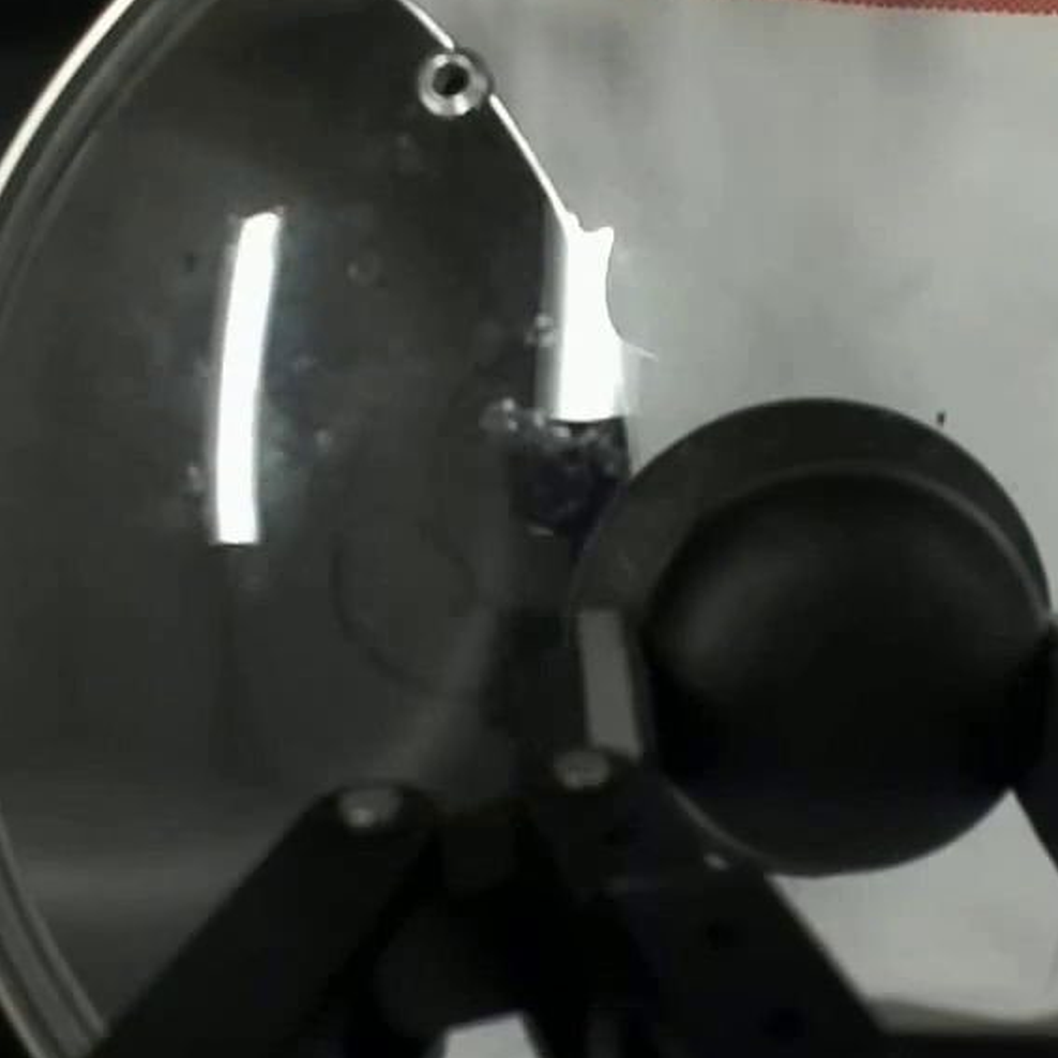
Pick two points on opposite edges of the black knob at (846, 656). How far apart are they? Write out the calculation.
Physical size ≈ 5.7 cm
Edges: (738, 412), (932, 851)
Apparent size = √((932 - 738)² + (851 - 412)²) = 480 px
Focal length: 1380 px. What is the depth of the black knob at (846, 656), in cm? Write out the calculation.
Depth = focal length × physical size / apparent size = 1380 × 5.7 / 480 = 16.4 cm
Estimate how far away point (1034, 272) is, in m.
0.342
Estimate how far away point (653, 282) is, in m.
0.339
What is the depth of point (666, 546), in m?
0.160
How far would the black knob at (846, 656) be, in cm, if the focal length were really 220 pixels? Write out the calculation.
Depth = focal length × physical size / apparent size = 220 × 5.7 / 480 = 2.6 cm
